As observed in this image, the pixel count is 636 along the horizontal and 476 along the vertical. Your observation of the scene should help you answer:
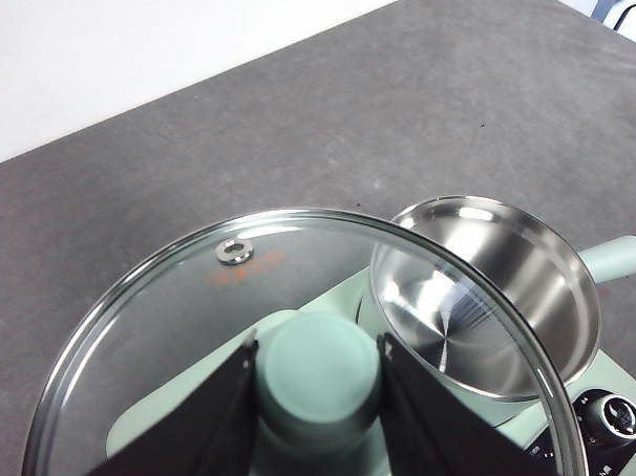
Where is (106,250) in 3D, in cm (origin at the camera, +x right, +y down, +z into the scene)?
(-21.4, 1.2, 48.6)

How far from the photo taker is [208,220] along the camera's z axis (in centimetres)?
51.5

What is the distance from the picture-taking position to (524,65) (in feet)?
2.357

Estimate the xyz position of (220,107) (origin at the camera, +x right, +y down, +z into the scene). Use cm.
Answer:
(-12.6, -17.1, 62.2)

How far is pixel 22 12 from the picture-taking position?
453 millimetres

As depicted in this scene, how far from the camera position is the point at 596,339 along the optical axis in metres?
0.306

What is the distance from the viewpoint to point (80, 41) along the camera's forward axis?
20.05 inches

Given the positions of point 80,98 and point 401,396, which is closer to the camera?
point 401,396

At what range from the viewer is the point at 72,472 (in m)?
0.134

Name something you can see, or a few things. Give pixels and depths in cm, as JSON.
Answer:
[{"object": "open steamer", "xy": [484, 289], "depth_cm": 17.0}, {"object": "lid", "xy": [186, 332], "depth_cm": 16.0}]

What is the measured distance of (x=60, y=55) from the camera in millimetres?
506

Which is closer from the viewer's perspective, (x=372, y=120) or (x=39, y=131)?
(x=39, y=131)

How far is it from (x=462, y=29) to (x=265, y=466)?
0.796 meters

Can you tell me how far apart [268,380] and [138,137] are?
0.541 meters

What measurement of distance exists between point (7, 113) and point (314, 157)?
13.22 inches

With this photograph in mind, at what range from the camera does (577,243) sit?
532mm

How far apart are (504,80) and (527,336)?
628mm

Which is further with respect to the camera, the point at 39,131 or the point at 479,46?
the point at 479,46
